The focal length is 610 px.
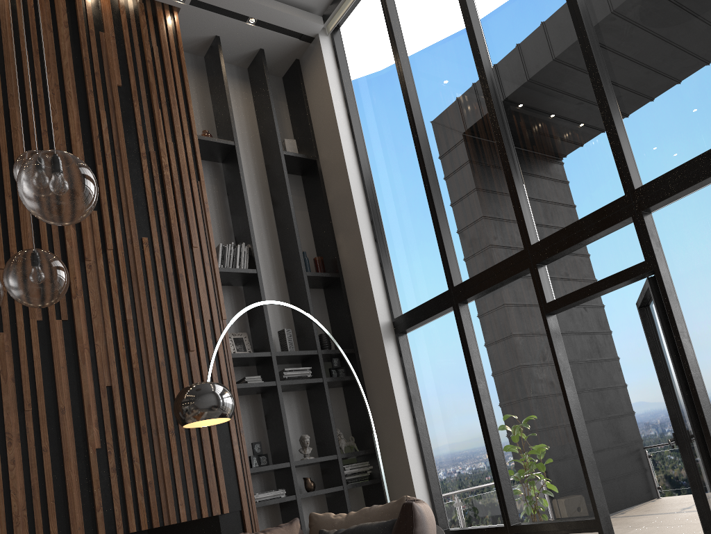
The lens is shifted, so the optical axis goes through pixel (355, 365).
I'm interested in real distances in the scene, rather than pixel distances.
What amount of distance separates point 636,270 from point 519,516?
216 centimetres

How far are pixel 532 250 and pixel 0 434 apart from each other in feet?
13.1

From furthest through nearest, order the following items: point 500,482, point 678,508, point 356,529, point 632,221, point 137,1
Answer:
point 678,508, point 137,1, point 500,482, point 632,221, point 356,529

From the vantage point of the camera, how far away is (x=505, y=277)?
15.8 ft

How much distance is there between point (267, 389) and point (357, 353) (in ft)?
3.47

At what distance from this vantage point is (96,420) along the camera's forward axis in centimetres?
444

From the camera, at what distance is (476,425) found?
208 inches

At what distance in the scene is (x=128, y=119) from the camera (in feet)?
17.2

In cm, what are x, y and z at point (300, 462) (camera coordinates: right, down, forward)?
(-49, 87, 548)

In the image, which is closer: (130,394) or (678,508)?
(130,394)

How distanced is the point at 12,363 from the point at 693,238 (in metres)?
4.57

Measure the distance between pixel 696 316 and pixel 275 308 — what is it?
149 inches

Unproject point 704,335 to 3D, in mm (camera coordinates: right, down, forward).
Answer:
(2147, -188, 3739)

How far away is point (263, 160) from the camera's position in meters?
6.59

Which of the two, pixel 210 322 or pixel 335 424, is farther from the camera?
pixel 335 424

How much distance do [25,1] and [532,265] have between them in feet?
15.3

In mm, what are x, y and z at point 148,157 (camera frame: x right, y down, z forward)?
(-1795, -1805, 5265)

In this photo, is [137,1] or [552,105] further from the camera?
[137,1]

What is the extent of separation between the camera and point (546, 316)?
4540mm

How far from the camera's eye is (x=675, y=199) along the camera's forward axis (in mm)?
3829

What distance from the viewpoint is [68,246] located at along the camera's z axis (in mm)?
4632

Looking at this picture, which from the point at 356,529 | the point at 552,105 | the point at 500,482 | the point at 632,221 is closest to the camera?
the point at 356,529

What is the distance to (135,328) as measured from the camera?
4.79 metres
